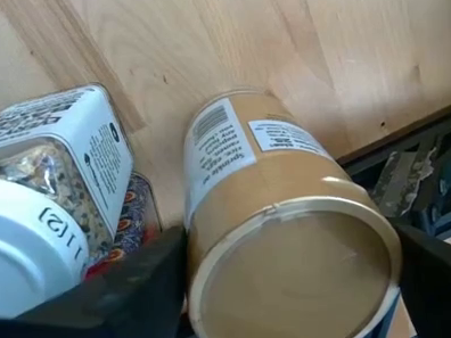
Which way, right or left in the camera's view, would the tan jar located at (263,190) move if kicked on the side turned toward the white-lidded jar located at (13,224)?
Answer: right
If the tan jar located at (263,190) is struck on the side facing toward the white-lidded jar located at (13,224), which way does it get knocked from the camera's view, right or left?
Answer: right
